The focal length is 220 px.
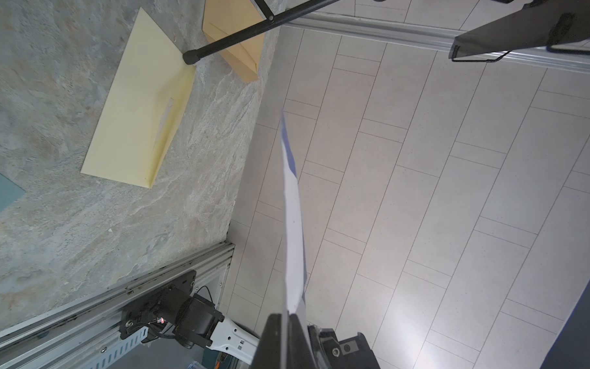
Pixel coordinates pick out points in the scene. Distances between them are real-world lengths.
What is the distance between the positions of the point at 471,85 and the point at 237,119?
0.608m

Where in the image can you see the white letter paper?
(292, 229)

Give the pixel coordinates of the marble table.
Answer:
(82,235)

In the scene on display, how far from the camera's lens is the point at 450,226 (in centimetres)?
61.2

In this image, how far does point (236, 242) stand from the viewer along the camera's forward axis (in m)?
0.772

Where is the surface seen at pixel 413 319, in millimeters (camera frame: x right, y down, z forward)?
(347, 372, 638)

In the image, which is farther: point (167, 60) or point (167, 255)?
point (167, 255)

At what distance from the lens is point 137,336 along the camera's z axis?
42.4 centimetres

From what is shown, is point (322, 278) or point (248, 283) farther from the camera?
point (248, 283)

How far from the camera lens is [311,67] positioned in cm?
69.5

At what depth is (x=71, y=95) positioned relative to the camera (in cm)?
24.2

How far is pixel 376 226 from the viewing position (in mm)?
660

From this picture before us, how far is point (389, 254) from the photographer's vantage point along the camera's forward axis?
0.652 meters

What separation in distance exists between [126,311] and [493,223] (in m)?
0.863

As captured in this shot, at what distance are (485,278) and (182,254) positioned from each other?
2.600 ft

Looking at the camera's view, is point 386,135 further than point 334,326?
No

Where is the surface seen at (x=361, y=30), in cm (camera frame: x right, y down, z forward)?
(18.1, -39.8, 63.9)

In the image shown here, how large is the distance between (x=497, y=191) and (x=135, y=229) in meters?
0.833

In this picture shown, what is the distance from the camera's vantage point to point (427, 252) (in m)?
0.627
